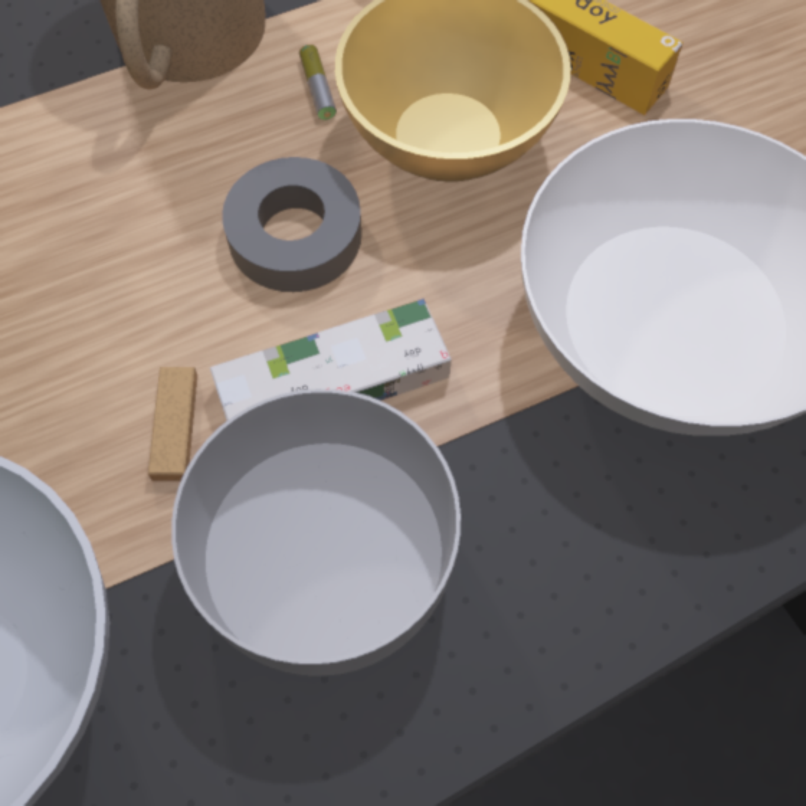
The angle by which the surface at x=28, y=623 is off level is 14°.
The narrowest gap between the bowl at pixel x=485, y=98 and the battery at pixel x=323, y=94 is 2.2 cm.
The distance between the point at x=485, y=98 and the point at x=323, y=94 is 8.4 cm.
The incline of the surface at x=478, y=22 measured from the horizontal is 67°.
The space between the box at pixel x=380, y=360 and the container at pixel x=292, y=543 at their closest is 0.6 cm.
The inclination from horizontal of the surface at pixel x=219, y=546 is 0°.
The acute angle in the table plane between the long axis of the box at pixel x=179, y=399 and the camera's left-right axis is 90°.
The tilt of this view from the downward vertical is 26°.
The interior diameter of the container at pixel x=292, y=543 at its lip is 10.7 cm.
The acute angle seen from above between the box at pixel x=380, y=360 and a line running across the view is 21°.
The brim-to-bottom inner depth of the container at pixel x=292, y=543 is 4.3 cm.
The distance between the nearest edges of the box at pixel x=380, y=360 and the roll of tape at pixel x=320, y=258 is 3.3 cm.
